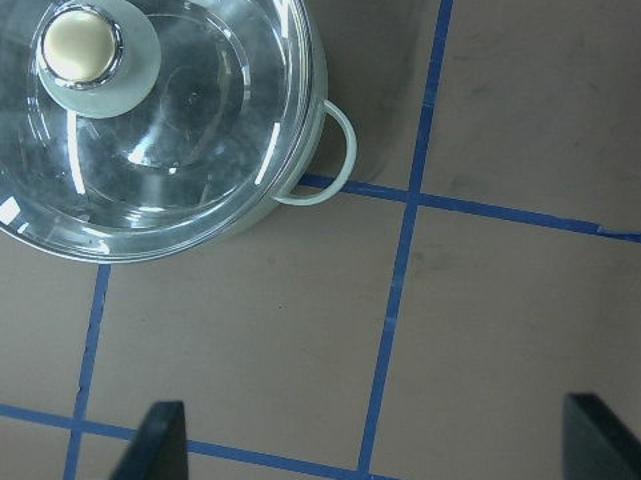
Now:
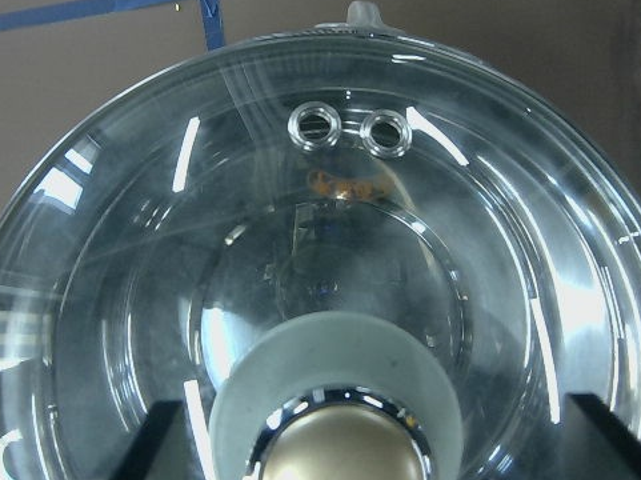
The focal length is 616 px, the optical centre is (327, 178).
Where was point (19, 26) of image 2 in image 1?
out of view
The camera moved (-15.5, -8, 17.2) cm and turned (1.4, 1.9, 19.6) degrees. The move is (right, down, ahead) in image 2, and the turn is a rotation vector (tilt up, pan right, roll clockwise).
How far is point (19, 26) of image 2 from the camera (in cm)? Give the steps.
In image 1: out of view, so can't triangulate
Estimated depth ≈ 33.2 cm
